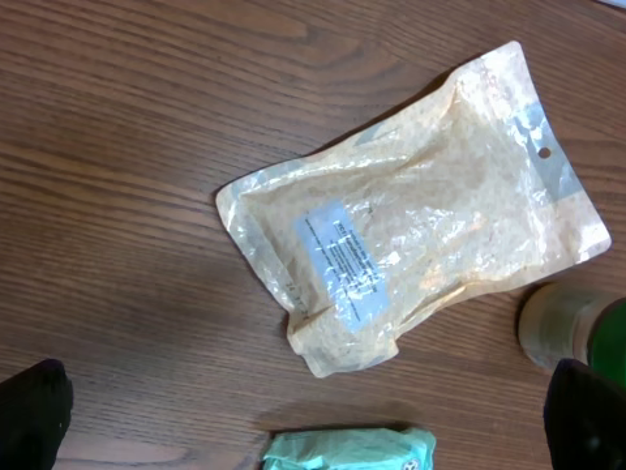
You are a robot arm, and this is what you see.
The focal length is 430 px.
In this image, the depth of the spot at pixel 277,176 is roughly 10.4in.
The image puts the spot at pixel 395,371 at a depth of 12.1in.
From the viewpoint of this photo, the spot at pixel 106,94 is 9.5in away.
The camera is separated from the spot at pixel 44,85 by 9.1in.
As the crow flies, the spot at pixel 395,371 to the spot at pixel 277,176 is 6.4in.
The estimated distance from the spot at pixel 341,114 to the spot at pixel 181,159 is 4.3in.
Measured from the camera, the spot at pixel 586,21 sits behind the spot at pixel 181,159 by 3.2in.
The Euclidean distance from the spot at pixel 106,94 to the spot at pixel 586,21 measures 13.9in.
